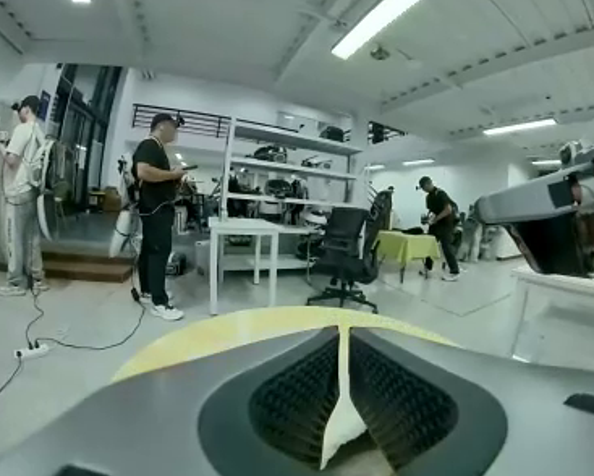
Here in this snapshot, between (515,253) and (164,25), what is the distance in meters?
8.417

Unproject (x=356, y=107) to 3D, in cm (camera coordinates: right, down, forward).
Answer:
(102.8, -236.7, 396.2)

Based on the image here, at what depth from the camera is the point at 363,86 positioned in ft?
11.198

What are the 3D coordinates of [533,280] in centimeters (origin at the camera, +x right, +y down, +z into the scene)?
(87.8, 19.1, 66.8)

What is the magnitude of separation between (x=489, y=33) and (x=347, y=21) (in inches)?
60.72

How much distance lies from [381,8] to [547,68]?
2.417 m

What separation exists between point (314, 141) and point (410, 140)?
12.155 feet

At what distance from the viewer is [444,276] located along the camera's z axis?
3.653 meters

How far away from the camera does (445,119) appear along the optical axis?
3974 mm

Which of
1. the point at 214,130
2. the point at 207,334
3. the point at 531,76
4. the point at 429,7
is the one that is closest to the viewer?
the point at 207,334

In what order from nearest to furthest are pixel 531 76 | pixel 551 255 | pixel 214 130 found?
pixel 551 255
pixel 531 76
pixel 214 130

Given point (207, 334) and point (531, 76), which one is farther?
point (531, 76)

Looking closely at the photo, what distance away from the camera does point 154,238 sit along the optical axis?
76.31 inches

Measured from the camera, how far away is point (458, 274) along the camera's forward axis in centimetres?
360.6

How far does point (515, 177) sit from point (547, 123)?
2562 mm

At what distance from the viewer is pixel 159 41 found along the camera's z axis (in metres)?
2.531

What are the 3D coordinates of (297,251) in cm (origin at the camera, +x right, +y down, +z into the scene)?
(-0.4, 20.9, 373.5)

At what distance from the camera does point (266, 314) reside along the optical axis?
1.885 feet

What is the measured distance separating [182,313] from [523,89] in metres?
5.014

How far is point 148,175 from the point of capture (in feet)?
5.831

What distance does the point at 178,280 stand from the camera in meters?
2.835

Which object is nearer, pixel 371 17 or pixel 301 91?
pixel 371 17

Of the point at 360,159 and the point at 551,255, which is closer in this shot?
the point at 551,255
